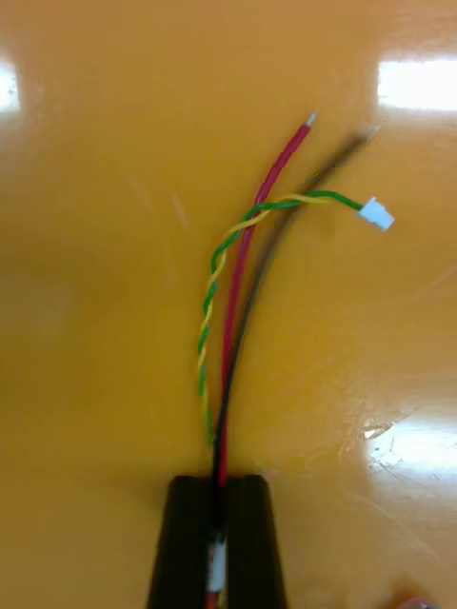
Between the surface at (97, 411) and the surface at (207, 382), how far is it?
=> about 1.1 in
Between the surface at (254, 501) and the surface at (399, 575), how far is it?
=> about 2.2 in
Between the surface at (118, 401) and the surface at (344, 163), how far is it?
=> about 2.8 in
distance from camera to the surface at (212, 416)?
=> about 3.5 in
Range to the surface at (399, 575)?
=> about 4.2 in
For this image, determine the depth of the surface at (97, 411).
=> about 3.5 in
Tell me the distance from the camera to the surface at (118, 401).
=> about 3.5 in
What's the z-distance of the surface at (254, 501) from the camera?
=> about 3.5 in
